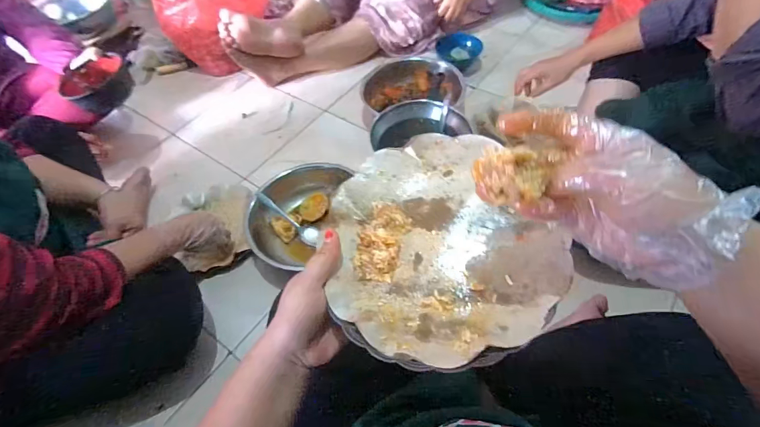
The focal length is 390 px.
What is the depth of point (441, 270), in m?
0.347
